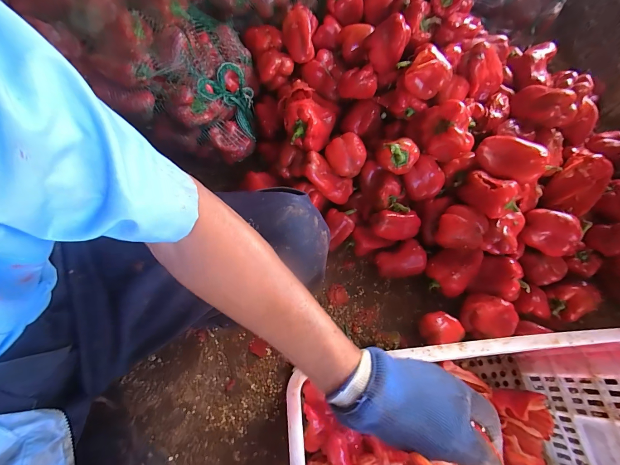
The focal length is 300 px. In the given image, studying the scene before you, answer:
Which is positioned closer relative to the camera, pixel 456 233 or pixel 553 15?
pixel 456 233

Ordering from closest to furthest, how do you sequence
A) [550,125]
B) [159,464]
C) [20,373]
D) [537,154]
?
[20,373], [159,464], [537,154], [550,125]

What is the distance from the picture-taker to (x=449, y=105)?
2.021 feet

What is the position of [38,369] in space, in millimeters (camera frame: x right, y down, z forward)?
(-264, 133, 291)

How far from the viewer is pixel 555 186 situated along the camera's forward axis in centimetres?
69.5

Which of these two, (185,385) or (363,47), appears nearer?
(185,385)

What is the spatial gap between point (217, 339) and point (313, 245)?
435mm

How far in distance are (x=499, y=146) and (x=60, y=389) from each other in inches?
31.59

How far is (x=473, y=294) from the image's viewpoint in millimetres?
660

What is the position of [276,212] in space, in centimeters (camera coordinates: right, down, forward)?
(-3.6, -2.1, 32.0)

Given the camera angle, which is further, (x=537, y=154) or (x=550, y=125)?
(x=550, y=125)

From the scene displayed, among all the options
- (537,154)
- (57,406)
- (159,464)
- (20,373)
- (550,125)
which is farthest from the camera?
(550,125)

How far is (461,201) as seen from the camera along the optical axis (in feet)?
2.118

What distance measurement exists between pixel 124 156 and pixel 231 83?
1.860ft

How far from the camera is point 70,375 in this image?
33.9 cm

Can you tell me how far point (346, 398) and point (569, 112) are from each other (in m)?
0.768

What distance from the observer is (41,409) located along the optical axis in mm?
300

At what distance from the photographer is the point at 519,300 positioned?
0.650m

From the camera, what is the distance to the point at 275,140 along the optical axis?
2.536 ft

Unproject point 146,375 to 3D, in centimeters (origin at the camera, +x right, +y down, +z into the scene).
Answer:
(-33.4, 29.1, 61.0)

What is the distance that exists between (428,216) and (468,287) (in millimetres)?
180

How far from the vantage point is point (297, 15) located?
0.719m

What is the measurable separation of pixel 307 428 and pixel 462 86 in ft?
2.468
